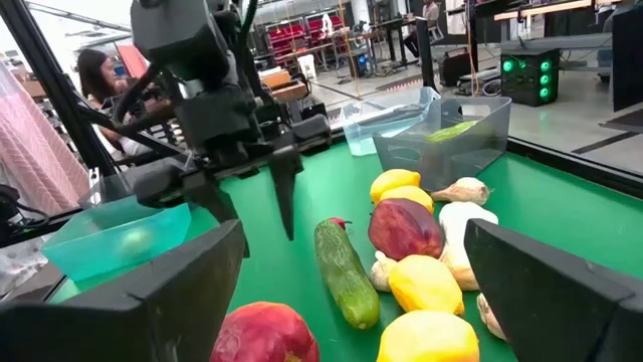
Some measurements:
<question>Does the point at (435,261) fall at a range of less than 0.18 metres from the camera? Return JSON.</question>
<answer>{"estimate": false}</answer>
<question>Could you estimate how far the point at (360,40) is from the camera (meters)? Return JSON.</question>
<answer>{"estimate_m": 4.691}</answer>
<question>I'd like the distance from the camera to the point at (239,166). In meters, please. Return JSON.</question>
<answer>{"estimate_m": 0.298}</answer>
<question>Tell me which of the point at (140,274) and the point at (317,28) sits nearer to the lens. Return JSON.</question>
<answer>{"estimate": "point at (140,274)"}</answer>
<question>Give me the depth of the point at (591,333). In meters, please. Return JSON.</question>
<answer>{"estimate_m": 0.064}</answer>
<question>Depth reading at the point at (430,105) (meters)? Return JSON.</question>
<answer>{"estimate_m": 0.638}</answer>
